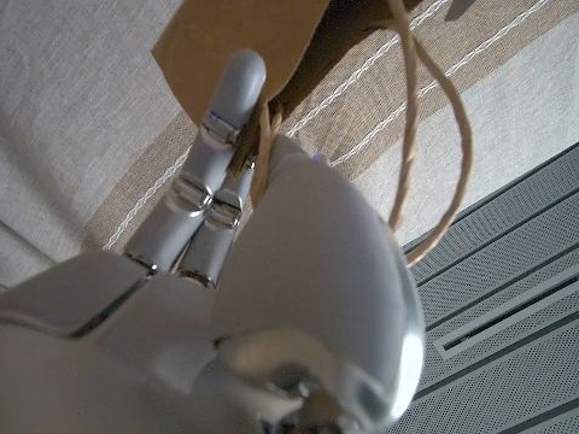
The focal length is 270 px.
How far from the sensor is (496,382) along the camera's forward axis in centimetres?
101.3

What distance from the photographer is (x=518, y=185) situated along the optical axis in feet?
4.52

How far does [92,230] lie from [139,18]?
373mm

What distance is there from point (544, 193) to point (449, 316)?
697 millimetres

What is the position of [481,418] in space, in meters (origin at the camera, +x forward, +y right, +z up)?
(0.982, 0.692, -0.675)

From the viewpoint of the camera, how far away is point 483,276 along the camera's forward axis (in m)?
1.23

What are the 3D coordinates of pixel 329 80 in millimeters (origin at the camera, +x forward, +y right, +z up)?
(478, 69, 219)

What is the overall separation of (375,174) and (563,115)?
42.0 cm

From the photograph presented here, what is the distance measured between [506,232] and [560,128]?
2.630ft

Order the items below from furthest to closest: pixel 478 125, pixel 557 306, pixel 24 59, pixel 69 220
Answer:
pixel 557 306
pixel 478 125
pixel 69 220
pixel 24 59

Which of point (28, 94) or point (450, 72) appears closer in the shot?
point (28, 94)

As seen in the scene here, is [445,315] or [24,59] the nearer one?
[24,59]

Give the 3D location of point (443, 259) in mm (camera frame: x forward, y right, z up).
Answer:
(1344, 747, -195)

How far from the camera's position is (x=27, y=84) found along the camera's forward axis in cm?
39.2

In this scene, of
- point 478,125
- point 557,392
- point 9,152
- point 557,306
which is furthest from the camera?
point 557,306

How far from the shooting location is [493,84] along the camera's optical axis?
1.794 feet

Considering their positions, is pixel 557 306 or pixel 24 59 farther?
pixel 557 306

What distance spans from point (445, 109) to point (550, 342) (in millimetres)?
985

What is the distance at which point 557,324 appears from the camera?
39.99 inches

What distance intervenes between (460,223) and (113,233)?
1500 millimetres

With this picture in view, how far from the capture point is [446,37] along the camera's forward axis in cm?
48.6

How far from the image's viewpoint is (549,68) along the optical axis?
0.55 m

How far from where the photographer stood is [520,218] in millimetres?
1289
